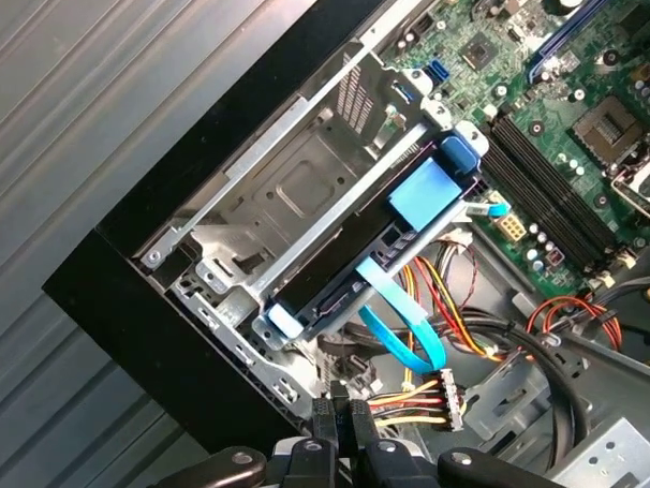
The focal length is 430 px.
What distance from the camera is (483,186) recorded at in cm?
31.8

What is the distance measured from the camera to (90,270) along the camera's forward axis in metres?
0.171

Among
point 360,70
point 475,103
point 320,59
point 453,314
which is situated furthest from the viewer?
point 475,103

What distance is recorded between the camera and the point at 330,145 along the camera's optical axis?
341 millimetres

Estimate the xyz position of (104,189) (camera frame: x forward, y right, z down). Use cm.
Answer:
(34.8, -18.3, -4.5)

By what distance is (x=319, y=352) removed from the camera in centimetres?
29.4

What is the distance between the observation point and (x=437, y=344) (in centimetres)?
18.2

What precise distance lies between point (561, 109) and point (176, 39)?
1.011ft

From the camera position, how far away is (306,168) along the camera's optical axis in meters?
0.342

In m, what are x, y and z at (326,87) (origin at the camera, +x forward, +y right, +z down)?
(0.175, 0.001, -0.064)

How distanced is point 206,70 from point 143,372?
25.9cm

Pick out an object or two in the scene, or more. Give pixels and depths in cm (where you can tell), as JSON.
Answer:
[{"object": "disk", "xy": [377, 242], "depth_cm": 19.2}, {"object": "pale blue label", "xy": [427, 195], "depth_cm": 18.7}, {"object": "blue flat cable", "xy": [425, 341]}]

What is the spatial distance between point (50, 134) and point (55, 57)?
6.2 cm

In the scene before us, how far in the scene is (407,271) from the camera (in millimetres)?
304

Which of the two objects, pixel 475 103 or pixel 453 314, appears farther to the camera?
pixel 475 103

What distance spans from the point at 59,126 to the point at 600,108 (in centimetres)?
42.9

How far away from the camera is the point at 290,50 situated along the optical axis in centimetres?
16.7

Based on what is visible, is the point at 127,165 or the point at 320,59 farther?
the point at 127,165
